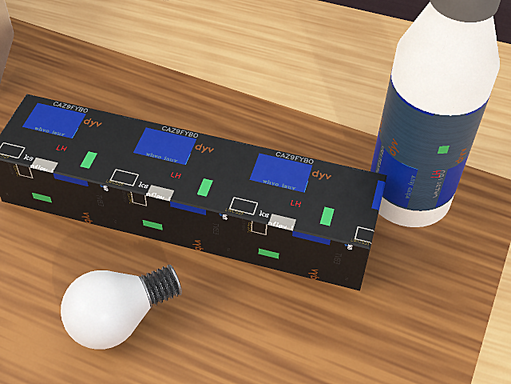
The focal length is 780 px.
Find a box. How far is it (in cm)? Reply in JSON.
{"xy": [192, 190], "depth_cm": 39.5}
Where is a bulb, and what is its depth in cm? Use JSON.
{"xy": [113, 304], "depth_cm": 35.9}
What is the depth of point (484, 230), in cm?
43.2
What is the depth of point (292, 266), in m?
0.405
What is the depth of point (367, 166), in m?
0.459
